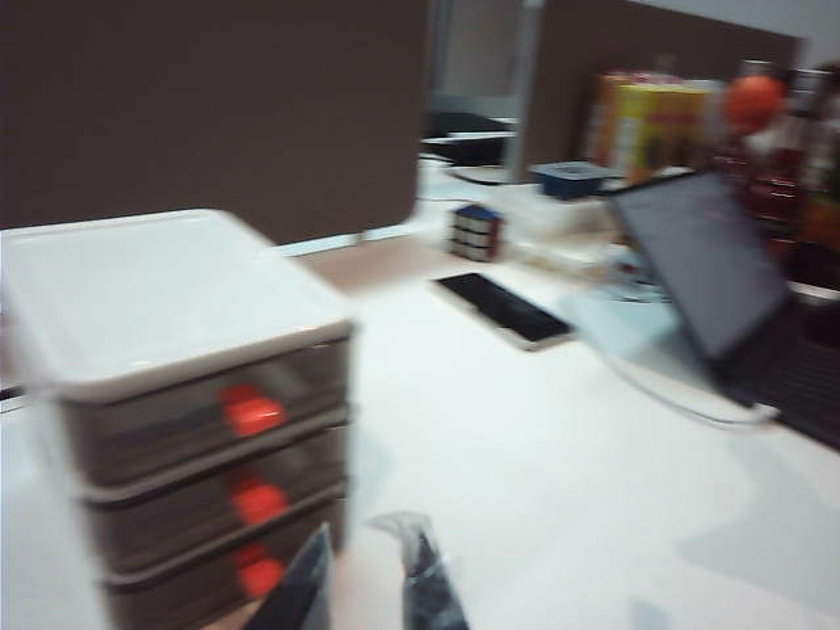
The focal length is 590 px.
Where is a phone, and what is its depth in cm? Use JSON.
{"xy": [523, 322], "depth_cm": 63.4}
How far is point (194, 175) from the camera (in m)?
0.586
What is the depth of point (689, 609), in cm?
34.4
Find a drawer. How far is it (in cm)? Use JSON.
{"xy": [124, 440], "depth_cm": 23.8}
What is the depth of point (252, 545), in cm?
30.5
